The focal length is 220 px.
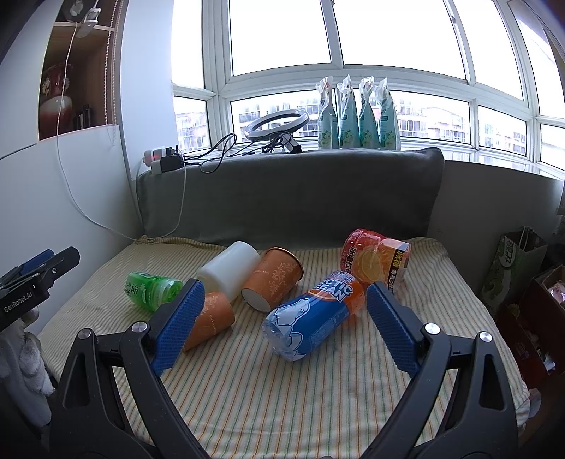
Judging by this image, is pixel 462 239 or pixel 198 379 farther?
pixel 462 239

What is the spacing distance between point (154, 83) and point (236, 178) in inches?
23.69

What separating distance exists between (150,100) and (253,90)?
63.8cm

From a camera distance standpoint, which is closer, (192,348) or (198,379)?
(198,379)

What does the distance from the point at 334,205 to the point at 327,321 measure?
29.7 centimetres

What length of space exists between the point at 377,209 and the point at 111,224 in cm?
73.9

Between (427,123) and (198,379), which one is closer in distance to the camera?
(198,379)

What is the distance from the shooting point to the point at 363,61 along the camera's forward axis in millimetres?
916

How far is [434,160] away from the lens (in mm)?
379

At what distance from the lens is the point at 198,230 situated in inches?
21.83

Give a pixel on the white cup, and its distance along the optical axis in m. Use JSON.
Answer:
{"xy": [230, 268], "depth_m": 0.317}

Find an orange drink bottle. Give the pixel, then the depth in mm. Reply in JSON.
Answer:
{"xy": [374, 261], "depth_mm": 287}

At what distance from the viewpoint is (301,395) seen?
0.173m

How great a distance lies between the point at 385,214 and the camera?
1.486 feet

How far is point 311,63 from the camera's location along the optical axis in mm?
969

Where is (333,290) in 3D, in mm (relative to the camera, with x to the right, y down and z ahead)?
(58, 80, 246)

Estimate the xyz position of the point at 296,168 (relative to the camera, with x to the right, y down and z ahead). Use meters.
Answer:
(0.026, -0.118, 0.459)

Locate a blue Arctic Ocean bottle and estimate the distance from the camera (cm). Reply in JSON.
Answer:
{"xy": [311, 317], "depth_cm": 21.3}

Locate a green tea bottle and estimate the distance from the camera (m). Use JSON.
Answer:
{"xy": [152, 286], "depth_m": 0.277}

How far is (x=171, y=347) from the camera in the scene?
0.226 feet

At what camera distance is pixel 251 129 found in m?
0.770
